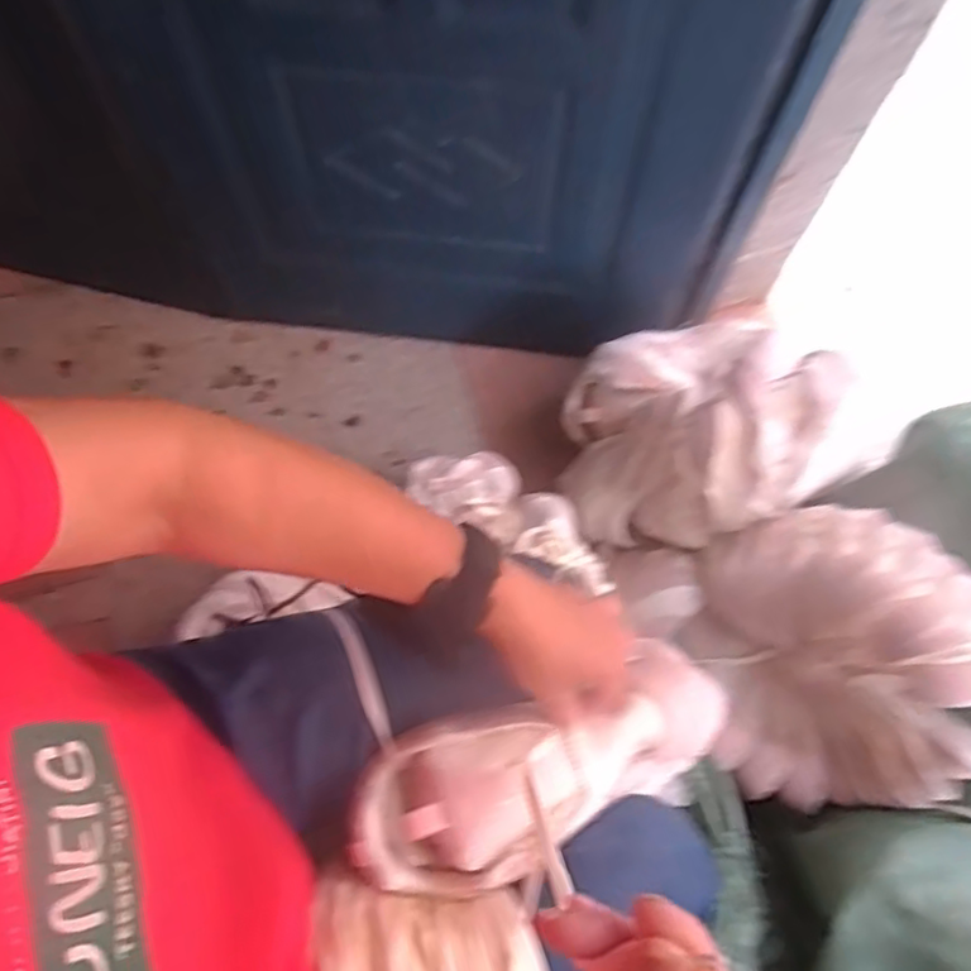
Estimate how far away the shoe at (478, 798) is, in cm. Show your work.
Edge pixels: (348, 851), (727, 702)
True size across the line of sight ≈ 27.0 cm
Apparent size = sqrt((727 - 348)^2 + (851 - 702)^2) = 407 px
Focal length ≈ 770 px
Distance = focal length * true size / apparent size = 770 * 27.0 / 407 = 51.1 cm
